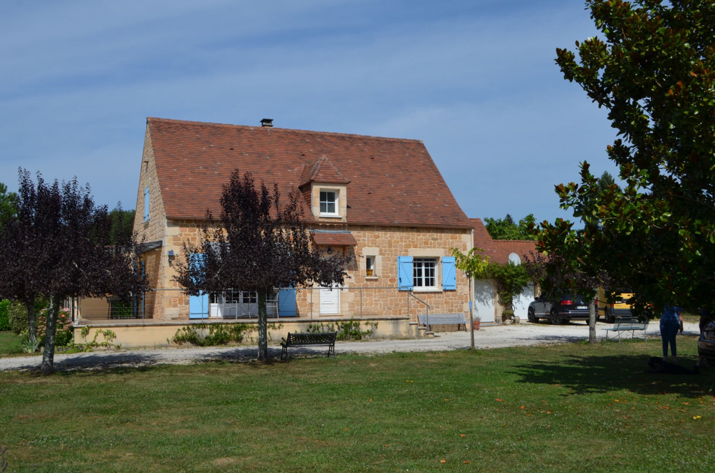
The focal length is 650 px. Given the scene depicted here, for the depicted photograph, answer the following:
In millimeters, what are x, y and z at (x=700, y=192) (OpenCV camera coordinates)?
(5221, -664, 9961)

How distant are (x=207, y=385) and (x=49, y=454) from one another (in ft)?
16.0

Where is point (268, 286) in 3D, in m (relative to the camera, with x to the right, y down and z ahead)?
(-1.97, 1.11, 14.48)

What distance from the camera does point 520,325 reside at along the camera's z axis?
27.7m

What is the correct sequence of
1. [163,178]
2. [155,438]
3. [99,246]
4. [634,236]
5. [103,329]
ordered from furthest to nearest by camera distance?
[163,178]
[103,329]
[99,246]
[634,236]
[155,438]

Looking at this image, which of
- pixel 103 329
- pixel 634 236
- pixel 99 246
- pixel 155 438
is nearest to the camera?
pixel 155 438

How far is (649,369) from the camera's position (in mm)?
13031

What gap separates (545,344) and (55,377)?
12.7 metres

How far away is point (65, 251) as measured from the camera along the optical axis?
1277cm

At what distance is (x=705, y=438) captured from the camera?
23.9 ft

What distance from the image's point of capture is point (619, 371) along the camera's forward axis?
505 inches

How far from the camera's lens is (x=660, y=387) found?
1091 cm

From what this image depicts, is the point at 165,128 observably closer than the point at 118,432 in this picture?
No

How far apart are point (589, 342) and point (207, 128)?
15705 millimetres

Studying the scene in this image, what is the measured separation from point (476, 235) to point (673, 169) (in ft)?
68.1

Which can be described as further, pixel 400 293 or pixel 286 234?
pixel 400 293

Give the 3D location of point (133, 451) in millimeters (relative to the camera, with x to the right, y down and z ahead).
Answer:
(-2368, 2283, 6926)

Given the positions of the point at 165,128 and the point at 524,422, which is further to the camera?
the point at 165,128

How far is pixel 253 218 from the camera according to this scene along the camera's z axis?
1473 centimetres

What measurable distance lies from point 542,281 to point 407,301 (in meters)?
12.0

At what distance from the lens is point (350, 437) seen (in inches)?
295

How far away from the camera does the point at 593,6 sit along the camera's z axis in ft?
36.0

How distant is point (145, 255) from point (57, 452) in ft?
55.4
